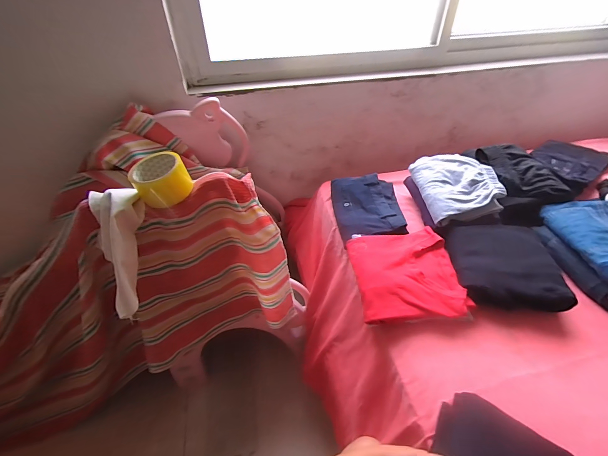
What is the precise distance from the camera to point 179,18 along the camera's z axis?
0.82 m

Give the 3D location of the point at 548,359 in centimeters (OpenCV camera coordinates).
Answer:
(46.5, 25.1, 57.9)

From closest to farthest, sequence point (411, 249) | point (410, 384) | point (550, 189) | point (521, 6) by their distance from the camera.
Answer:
point (410, 384), point (411, 249), point (550, 189), point (521, 6)

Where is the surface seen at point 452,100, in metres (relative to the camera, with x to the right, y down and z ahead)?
(0.546, -0.470, 1.121)

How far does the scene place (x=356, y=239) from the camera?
74.5cm

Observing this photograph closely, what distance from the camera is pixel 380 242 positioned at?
0.72m

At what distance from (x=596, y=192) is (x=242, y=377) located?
4.131 feet

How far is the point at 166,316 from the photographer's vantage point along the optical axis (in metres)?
0.72

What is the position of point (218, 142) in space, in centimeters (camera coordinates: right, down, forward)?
(-27.0, -27.0, 96.5)

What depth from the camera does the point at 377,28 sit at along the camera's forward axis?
103.2 cm

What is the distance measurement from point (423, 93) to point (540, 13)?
33.16 inches

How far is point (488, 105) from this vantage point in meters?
1.16

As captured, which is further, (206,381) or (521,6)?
(521,6)

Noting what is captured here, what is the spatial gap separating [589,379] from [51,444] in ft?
4.50

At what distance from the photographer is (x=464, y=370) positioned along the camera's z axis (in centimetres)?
56.6

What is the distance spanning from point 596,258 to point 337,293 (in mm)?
556

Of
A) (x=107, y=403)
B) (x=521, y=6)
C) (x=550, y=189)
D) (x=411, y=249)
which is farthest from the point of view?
(x=521, y=6)

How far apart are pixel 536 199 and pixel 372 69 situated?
0.70 metres

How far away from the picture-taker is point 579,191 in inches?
35.63

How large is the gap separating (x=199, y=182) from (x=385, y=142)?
854 mm

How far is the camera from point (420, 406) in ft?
1.75

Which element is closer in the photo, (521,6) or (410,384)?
(410,384)
